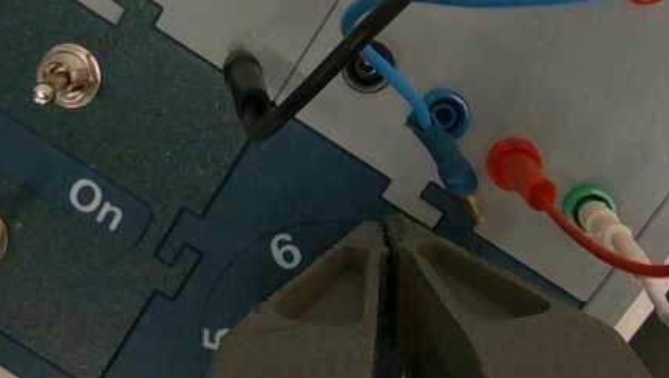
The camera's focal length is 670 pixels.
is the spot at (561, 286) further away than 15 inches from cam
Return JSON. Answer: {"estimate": false}
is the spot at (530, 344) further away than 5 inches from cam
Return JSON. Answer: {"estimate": false}
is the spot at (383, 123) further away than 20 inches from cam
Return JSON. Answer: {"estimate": false}
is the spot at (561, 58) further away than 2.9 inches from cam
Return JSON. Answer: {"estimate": true}
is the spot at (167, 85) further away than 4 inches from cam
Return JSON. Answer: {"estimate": true}
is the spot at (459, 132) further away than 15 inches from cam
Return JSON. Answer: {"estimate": false}
